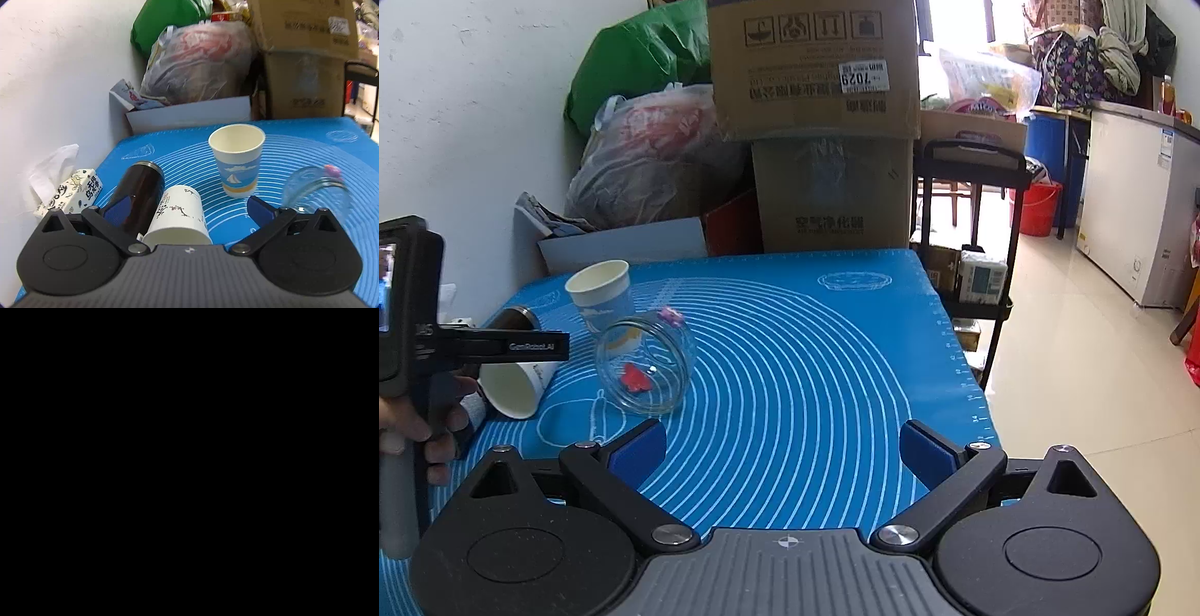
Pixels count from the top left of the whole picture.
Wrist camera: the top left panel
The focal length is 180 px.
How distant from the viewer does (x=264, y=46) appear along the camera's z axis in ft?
1.036

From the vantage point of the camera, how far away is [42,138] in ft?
0.851

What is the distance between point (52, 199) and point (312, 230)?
1.103 feet

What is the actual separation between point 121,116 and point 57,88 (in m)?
0.251

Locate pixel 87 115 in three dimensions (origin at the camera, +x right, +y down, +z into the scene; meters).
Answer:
(-0.263, -0.097, 0.388)

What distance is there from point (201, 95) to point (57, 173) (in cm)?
38.4

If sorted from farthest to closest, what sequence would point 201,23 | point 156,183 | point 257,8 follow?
point 201,23 → point 257,8 → point 156,183

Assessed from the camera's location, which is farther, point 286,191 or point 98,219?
point 286,191

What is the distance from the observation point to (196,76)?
1.467ft

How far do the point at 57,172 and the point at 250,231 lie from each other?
0.316m

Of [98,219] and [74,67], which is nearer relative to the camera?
[98,219]

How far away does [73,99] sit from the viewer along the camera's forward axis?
1.119 feet

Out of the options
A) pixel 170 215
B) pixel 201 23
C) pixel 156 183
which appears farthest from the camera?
pixel 201 23

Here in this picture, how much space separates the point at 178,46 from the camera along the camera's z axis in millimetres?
455

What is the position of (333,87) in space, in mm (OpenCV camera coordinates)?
(410, -190, 354)

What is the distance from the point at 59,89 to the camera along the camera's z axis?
294 millimetres

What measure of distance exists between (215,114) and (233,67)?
0.155m

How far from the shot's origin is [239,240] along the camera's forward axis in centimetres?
18.4

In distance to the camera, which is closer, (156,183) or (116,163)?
(156,183)

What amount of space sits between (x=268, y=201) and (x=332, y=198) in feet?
0.317

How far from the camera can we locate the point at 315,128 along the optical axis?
335 millimetres

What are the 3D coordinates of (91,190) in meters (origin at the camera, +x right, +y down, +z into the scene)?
(-0.184, 0.068, 0.287)

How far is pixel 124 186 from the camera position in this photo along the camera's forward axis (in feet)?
0.710
